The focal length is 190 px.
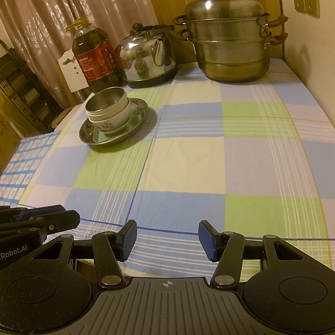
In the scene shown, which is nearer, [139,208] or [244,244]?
[244,244]

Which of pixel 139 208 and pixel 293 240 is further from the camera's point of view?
pixel 139 208

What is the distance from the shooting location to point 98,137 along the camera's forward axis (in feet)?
1.751

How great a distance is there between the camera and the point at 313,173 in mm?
288

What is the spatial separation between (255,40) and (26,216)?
62.2 centimetres

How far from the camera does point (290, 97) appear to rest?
0.449 m

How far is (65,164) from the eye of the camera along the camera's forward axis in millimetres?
501

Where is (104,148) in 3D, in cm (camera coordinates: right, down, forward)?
(-16.8, -5.2, 49.8)

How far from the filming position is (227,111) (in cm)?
46.6

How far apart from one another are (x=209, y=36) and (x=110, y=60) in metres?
0.406

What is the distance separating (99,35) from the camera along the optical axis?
22.92 inches

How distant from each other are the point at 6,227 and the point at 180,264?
0.234 metres

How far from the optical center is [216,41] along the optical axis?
459 mm

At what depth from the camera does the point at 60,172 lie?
0.484 metres

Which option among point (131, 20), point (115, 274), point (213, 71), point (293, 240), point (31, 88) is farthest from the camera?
point (31, 88)

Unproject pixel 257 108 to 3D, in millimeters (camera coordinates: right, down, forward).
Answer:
(233, -157, 447)

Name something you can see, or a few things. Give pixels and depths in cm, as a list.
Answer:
- cloth [193, 165]: 37.8 cm

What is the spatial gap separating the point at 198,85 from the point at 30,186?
0.628 m
